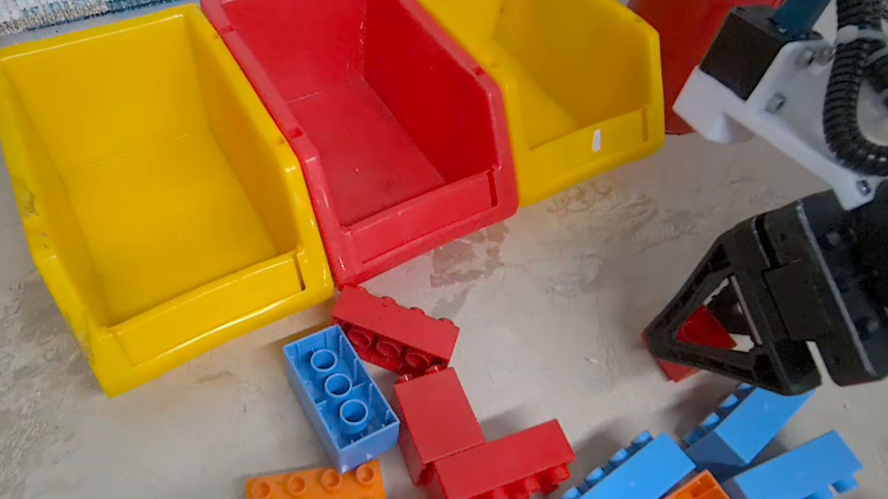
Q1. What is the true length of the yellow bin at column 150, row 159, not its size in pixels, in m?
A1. 0.182m

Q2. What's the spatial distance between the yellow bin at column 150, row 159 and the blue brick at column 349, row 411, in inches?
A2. 8.5in

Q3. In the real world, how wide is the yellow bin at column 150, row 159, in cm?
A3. 12.0cm

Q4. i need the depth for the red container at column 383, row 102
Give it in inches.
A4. 16.2in

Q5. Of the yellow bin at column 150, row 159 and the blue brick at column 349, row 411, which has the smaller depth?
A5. The blue brick

